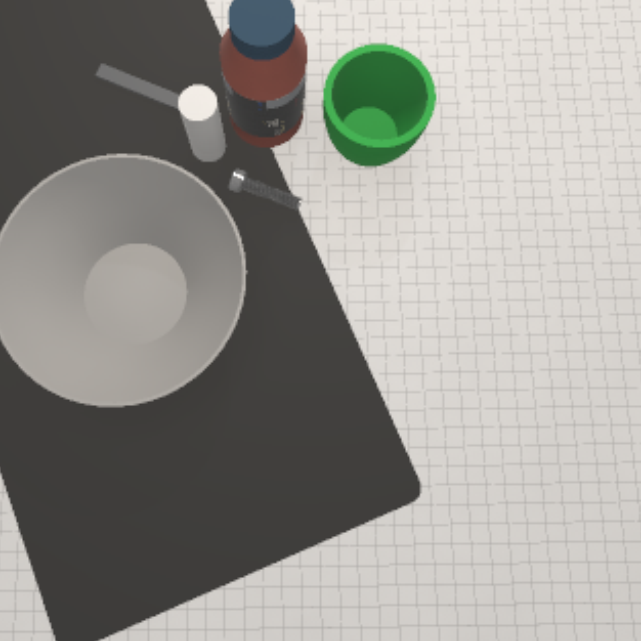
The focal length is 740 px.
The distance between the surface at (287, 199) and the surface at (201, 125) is 6.5 centimetres.
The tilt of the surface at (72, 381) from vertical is 33°.
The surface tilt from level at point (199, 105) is 1°.
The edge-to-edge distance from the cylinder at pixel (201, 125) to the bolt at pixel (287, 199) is 1.4 centimetres.
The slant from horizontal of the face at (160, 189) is 55°.
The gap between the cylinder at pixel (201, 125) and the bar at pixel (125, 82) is 0.6 centimetres.
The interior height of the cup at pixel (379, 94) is 4.9 centimetres.
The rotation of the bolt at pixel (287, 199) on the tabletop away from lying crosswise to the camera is 21°.
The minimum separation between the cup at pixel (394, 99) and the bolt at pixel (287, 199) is 3.2 centimetres.
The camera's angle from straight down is 9°.
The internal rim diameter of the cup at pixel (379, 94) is 4.9 centimetres.
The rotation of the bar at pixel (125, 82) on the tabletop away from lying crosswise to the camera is 23°.
